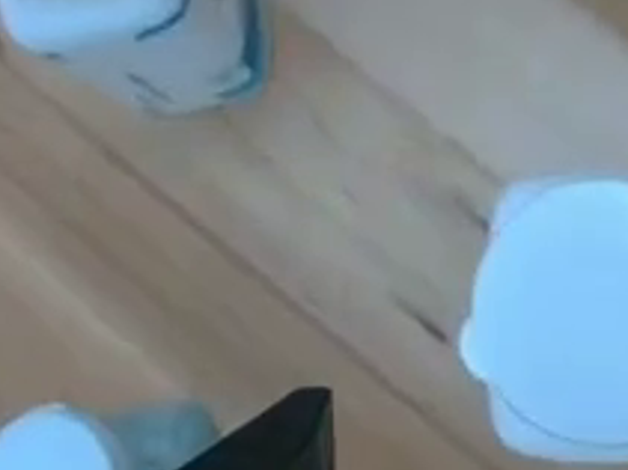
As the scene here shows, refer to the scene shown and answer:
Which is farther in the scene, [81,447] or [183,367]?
[183,367]

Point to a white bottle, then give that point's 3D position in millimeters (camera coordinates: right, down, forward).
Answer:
(602,307), at (42, 11, 135)

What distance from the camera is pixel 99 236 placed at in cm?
25.1

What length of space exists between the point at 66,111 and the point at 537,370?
160mm

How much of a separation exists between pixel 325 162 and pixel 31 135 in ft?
0.256

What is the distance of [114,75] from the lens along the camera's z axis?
212 mm

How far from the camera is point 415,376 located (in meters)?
0.226

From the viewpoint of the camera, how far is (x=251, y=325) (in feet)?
0.780

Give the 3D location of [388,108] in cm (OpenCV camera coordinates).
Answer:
(1.9, -3.0, 23.4)

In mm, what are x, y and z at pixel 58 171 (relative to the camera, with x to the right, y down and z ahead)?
(-64, -16, 256)

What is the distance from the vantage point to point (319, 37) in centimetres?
24.1

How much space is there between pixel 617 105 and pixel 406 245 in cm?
6.0

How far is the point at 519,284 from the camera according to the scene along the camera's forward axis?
13.9cm

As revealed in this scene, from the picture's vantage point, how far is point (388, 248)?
9.09 inches

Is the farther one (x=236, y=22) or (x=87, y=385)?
(x=87, y=385)

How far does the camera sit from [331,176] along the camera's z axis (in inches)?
9.31

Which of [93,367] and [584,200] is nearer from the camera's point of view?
[584,200]
